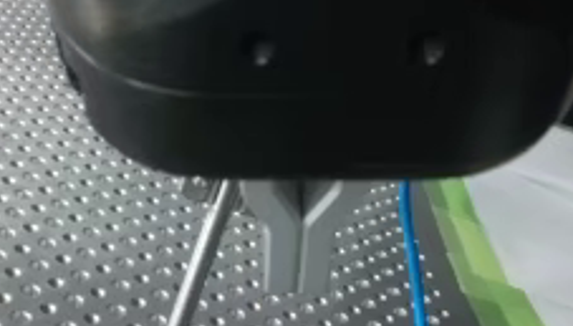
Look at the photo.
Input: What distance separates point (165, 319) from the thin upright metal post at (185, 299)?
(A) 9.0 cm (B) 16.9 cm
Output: (A)
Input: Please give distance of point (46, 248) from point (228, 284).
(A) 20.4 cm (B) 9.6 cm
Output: (B)
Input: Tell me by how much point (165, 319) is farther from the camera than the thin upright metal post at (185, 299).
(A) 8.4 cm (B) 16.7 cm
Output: (A)
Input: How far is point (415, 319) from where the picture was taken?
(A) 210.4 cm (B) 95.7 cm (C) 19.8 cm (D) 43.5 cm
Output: (D)
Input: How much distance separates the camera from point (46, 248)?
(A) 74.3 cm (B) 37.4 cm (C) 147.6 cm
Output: (B)
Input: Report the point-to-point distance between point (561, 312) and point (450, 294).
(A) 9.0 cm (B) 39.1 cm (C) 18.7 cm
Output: (A)
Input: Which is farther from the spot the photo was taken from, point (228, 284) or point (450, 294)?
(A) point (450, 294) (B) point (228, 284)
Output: (A)
